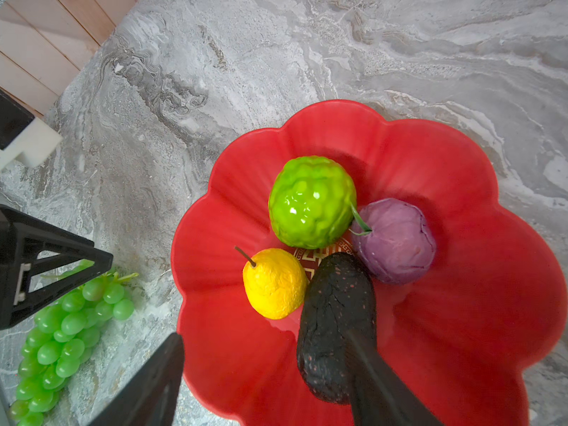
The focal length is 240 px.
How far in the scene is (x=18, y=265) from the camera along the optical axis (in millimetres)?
143

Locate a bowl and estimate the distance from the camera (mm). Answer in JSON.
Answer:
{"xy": [453, 155], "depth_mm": 181}

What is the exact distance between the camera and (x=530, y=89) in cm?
23.2

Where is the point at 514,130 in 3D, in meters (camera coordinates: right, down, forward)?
(0.195, -0.066, 0.224)

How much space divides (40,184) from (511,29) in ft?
2.087

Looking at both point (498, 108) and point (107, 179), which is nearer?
point (498, 108)

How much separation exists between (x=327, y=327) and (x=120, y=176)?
1.056ft

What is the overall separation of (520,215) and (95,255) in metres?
0.351

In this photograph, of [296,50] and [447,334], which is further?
[296,50]

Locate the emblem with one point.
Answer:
(316, 258)

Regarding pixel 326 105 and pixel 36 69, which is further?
pixel 36 69

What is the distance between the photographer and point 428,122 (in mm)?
185

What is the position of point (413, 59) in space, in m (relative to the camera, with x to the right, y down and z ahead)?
(0.136, -0.153, 0.267)

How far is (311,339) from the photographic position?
0.157m

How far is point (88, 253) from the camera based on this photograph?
19.0 cm

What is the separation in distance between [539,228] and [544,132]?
3.11 inches

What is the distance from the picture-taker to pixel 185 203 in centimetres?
27.5

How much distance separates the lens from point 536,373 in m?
0.176

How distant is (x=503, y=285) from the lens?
162mm
